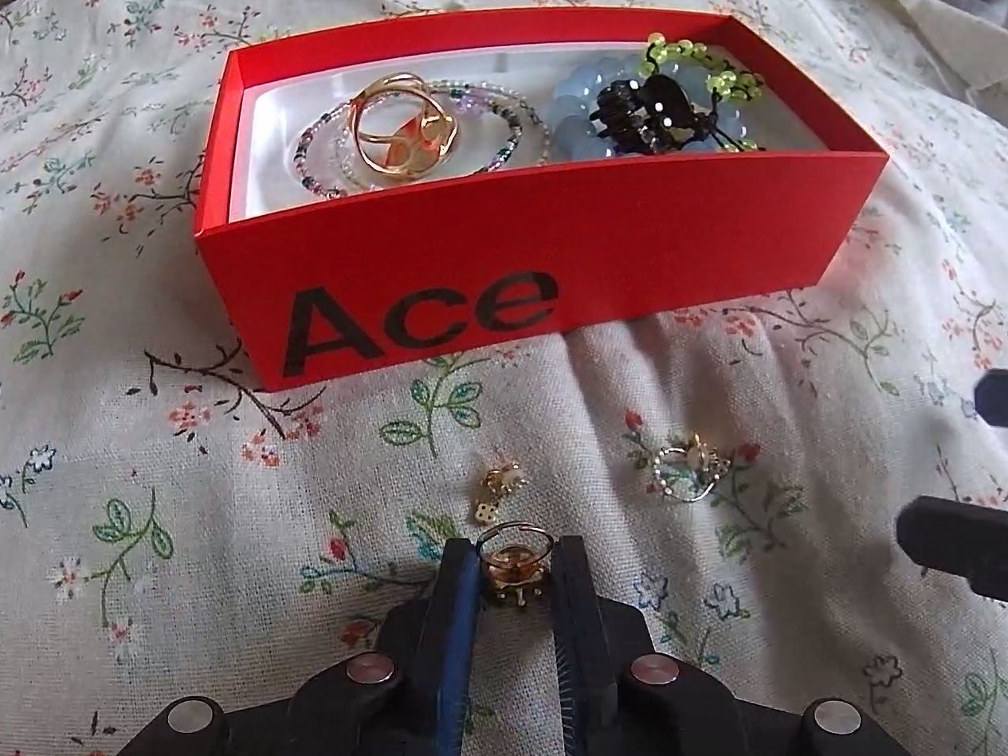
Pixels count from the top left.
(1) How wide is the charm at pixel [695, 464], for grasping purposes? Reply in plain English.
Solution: I'd estimate 0.017 m.
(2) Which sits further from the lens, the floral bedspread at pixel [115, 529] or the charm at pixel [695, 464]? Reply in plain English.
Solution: It would be the charm.
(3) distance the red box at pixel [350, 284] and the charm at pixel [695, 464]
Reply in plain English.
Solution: approx 0.094 m
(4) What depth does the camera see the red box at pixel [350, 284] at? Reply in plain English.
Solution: I'd estimate 0.124 m.
